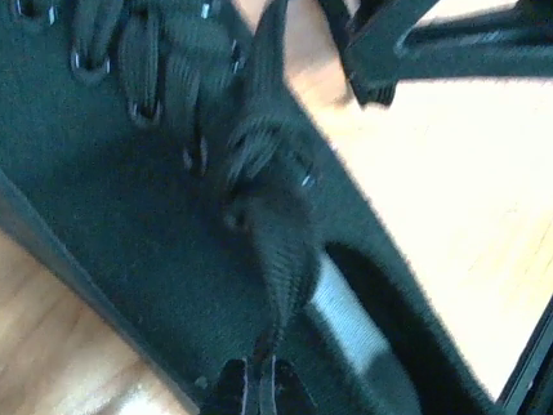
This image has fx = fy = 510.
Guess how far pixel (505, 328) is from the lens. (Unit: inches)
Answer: The camera is separated from pixel (505, 328) by 9.3 inches.
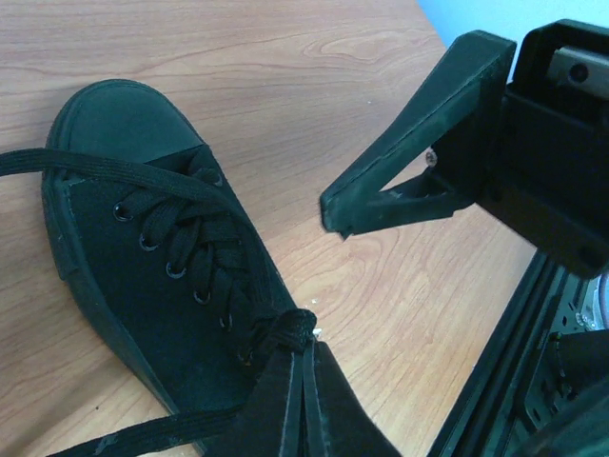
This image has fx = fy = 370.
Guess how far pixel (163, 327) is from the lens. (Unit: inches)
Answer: The camera is separated from pixel (163, 327) by 6.1 inches.
